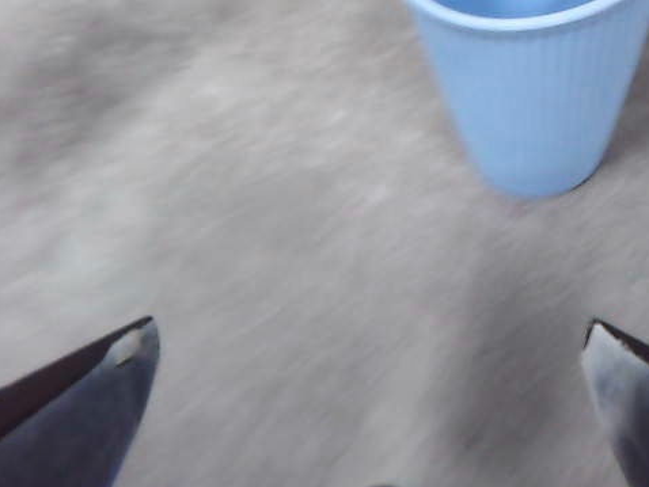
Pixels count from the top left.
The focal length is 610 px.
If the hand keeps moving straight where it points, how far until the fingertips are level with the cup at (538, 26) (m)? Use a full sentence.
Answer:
The axial distance from the jaws to the cup at (538, 26) is 0.053 metres.
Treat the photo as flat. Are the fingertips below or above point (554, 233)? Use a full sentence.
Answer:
The fingertips appear below point (554, 233) in the photo.
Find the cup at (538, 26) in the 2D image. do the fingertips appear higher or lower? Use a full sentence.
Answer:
The fingertips are lower in the 2D image.
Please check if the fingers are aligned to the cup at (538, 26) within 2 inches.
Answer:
no
